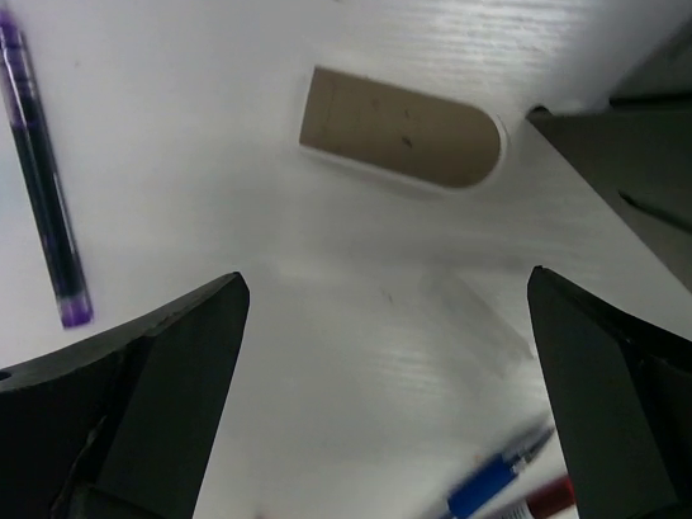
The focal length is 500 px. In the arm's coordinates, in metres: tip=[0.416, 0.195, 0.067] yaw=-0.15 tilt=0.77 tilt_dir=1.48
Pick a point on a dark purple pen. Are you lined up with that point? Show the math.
Dark purple pen: at (19, 90)
Spot straight below the gripper: (396, 261)
Error right in the image: about -0.130 m
Error up in the image: about 0.062 m
Image right, in the arm's axes = (cos(yaw), sin(yaw)) = (cos(-0.15), sin(-0.15)) = (0.989, -0.149)
Image up, in the arm's axes = (-sin(yaw), cos(yaw)) = (0.149, 0.989)
Move = error right * image right + error up * image up = -0.130 * (0.989, -0.149) + 0.062 * (0.149, 0.989) = (-0.119, 0.081) m
Target = tip + move = (0.416, 0.195) + (-0.119, 0.081) = (0.297, 0.276) m
Length of the move = sqrt((-0.119)^2 + 0.081^2) = 0.144 m
Lined up (within 0.02 m)? 0.144 >= 0.02, so no
